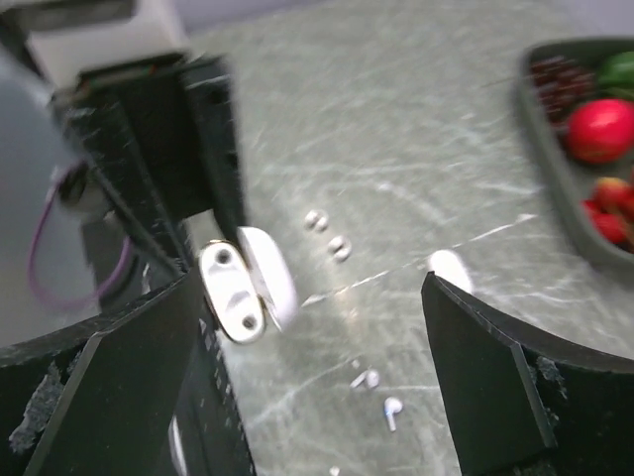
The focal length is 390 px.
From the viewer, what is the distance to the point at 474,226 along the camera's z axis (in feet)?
1.653

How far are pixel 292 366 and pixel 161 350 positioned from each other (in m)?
0.334

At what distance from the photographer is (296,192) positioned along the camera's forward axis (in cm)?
52.3

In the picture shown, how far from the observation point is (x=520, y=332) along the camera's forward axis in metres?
0.088

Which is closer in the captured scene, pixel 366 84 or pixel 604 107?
pixel 604 107

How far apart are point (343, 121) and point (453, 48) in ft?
0.809

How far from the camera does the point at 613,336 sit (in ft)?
1.462

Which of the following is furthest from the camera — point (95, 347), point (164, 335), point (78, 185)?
point (78, 185)

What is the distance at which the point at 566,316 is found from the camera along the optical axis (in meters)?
0.455

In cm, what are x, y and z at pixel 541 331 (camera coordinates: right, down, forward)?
(5.1, 2.3, 9.1)

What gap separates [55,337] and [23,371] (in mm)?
26

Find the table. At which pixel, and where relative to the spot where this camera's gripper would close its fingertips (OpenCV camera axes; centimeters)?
(416, 139), offset (13.9, -15.8, 41.4)

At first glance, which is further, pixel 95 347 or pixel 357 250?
pixel 357 250

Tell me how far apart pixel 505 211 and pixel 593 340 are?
0.182 m

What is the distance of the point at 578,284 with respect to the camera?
1.549ft

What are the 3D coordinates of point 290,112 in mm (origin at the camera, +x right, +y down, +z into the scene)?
(-50, -184, 583)

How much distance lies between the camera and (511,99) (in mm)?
594

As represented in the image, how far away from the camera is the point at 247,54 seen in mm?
635

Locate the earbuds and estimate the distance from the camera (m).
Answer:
(339,247), 0.483 m
